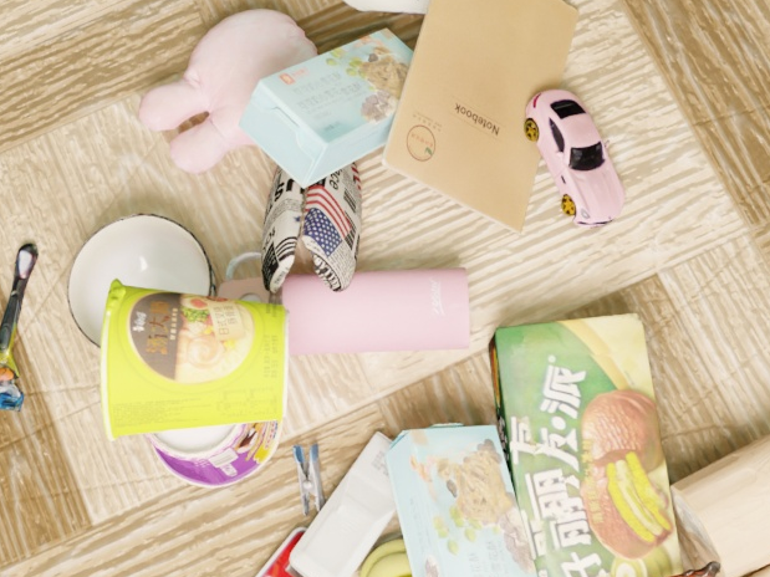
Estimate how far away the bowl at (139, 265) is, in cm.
92.0
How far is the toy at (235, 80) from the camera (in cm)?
96.0
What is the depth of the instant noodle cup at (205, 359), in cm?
78.9
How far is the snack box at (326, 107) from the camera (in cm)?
90.6
